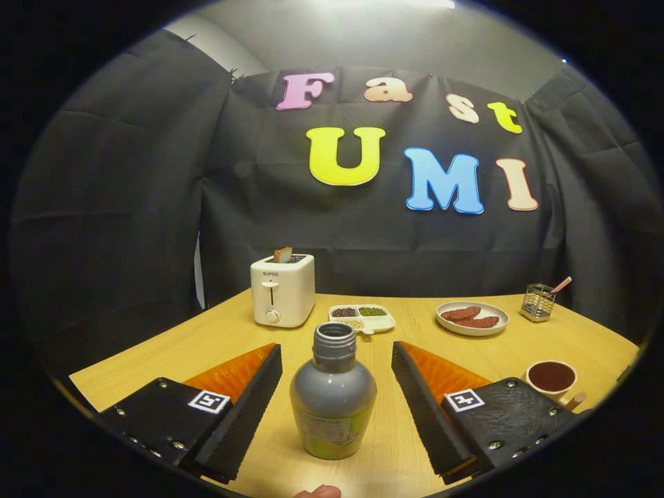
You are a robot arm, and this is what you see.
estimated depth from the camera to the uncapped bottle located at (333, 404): 10cm
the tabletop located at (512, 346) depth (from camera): 29cm
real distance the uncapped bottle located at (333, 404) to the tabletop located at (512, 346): 41cm
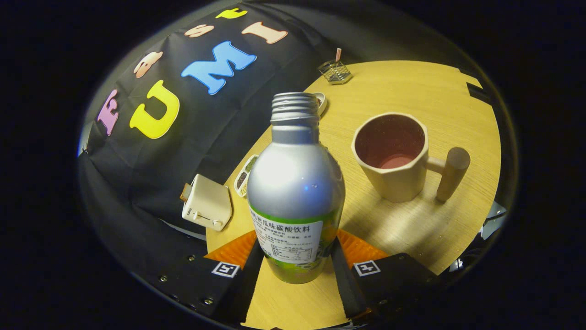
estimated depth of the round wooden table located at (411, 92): 23cm
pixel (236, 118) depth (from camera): 62cm
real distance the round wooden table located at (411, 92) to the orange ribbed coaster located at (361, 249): 38cm
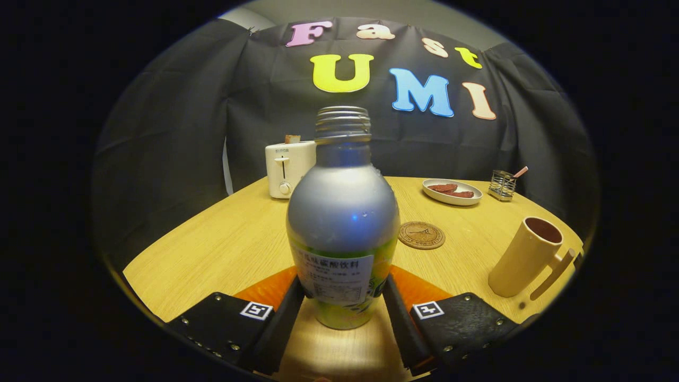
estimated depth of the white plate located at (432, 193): 42cm
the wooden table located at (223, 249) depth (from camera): 22cm
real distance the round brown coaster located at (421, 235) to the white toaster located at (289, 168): 31cm
